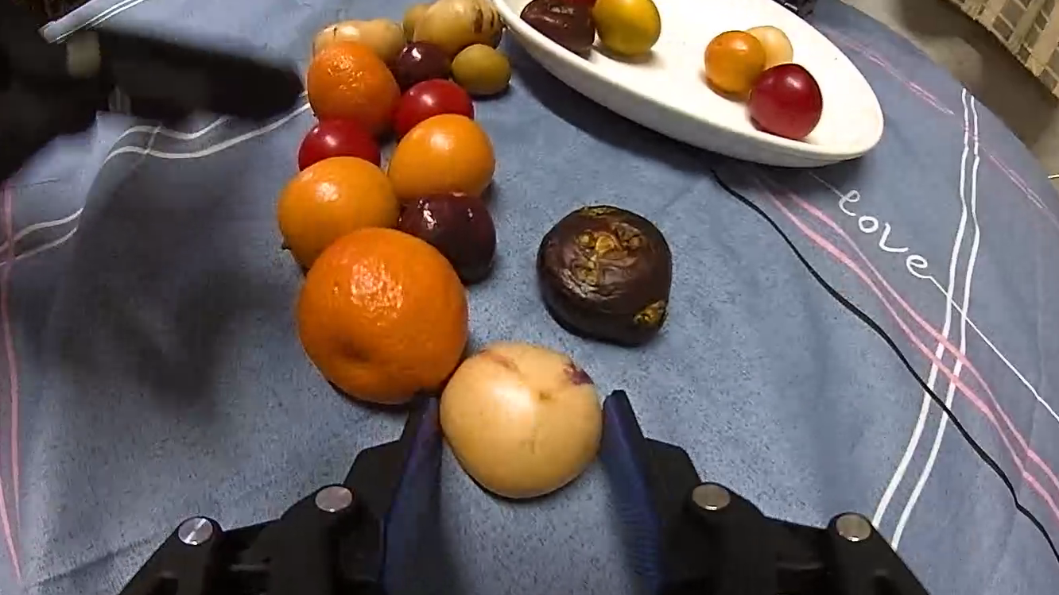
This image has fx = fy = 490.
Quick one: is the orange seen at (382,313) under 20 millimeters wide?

No

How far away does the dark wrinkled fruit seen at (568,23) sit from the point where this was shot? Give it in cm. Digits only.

23

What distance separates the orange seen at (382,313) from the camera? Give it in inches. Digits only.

4

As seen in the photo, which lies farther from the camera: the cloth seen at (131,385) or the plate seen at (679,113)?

plate

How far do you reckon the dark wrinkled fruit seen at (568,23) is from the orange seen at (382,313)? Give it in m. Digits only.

0.19

